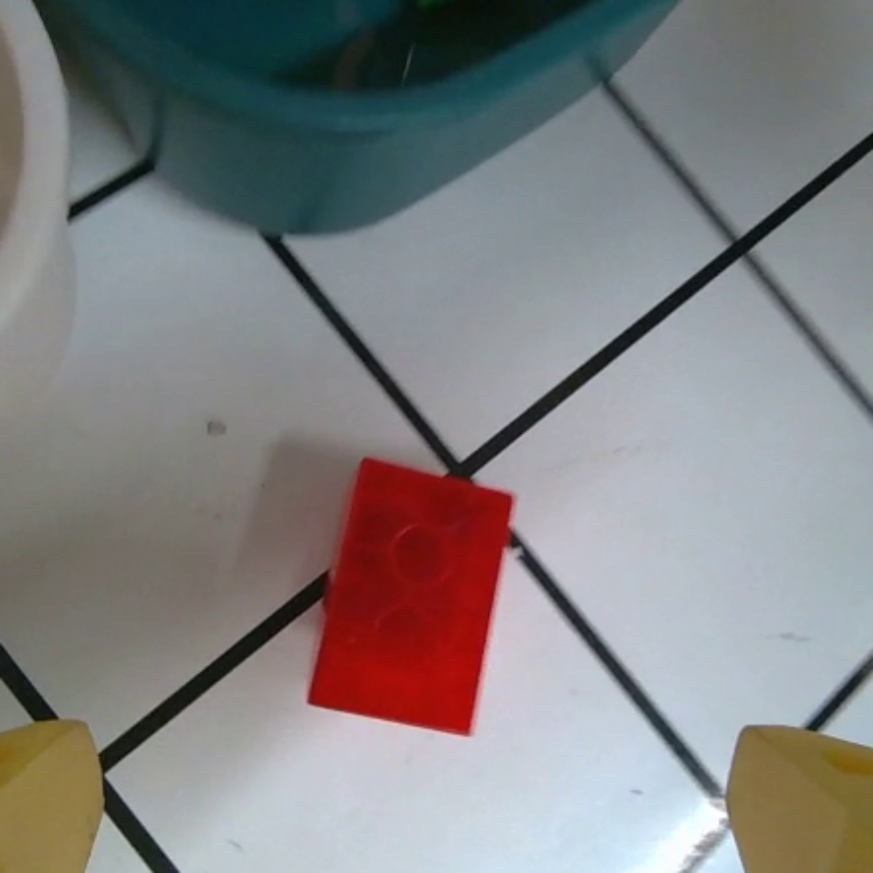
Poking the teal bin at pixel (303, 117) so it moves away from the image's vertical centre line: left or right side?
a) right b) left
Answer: a) right
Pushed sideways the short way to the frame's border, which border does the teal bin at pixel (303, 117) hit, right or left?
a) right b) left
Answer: b) left
